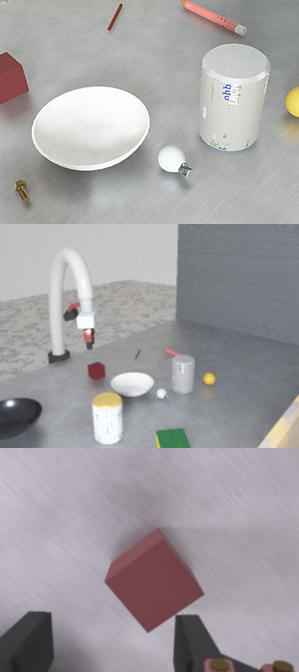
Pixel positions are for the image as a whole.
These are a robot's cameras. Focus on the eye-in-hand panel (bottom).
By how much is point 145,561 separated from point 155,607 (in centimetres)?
3.1

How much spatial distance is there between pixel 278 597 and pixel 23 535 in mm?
202

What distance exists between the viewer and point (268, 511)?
0.740 feet

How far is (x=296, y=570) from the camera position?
0.781 feet

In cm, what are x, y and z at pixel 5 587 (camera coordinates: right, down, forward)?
(-11.2, 2.2, 23.6)

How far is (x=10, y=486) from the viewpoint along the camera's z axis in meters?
0.22

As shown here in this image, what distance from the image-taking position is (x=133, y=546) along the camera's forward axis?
8.86 inches

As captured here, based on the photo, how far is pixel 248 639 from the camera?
9.95 inches

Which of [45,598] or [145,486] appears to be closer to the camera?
[145,486]

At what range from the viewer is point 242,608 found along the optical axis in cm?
24.5

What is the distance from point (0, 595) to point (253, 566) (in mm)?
198

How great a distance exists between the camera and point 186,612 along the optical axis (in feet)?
0.80

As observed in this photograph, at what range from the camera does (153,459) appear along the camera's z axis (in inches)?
8.43

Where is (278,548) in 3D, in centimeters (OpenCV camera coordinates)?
(9.8, -0.9, 23.3)

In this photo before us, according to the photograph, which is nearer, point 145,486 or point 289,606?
point 145,486

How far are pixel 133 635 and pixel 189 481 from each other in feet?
0.42
